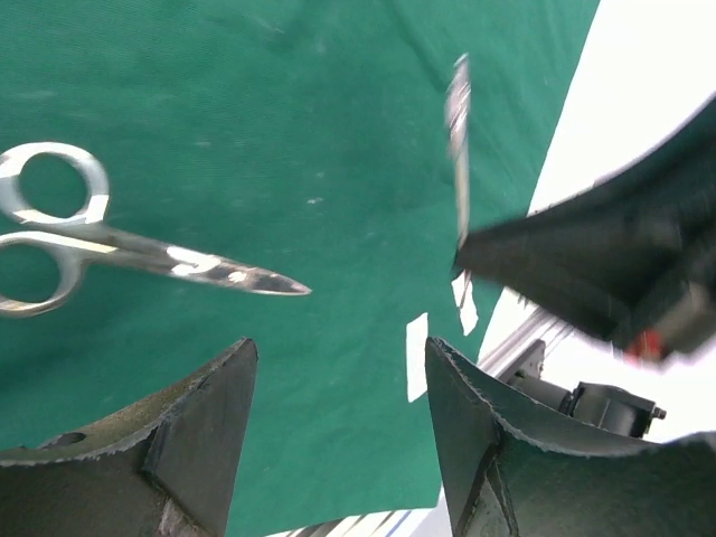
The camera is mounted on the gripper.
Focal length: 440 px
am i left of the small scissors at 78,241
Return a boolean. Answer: False
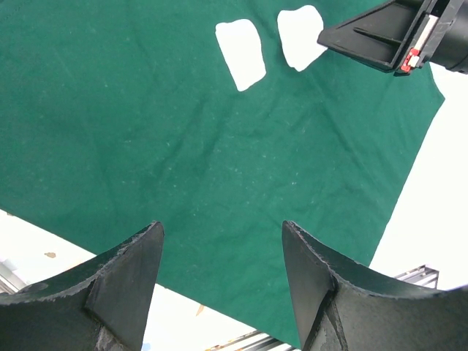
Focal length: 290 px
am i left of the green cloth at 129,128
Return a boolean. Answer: False
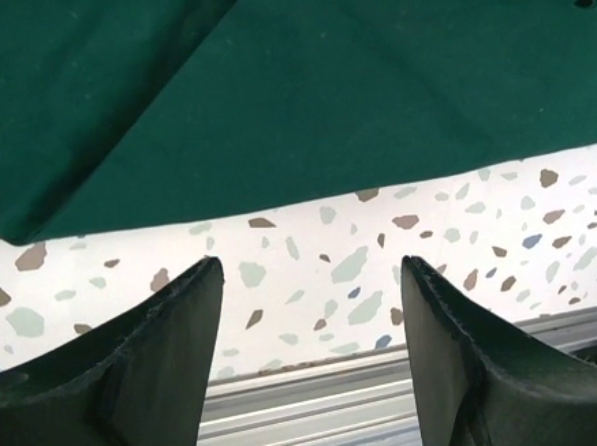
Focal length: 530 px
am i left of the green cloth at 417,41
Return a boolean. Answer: True
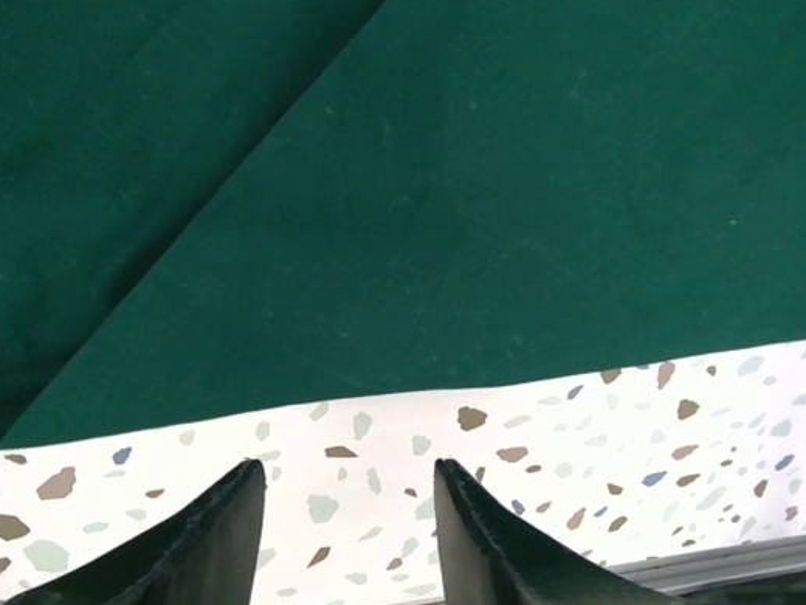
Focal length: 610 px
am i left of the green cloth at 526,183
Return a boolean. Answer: True
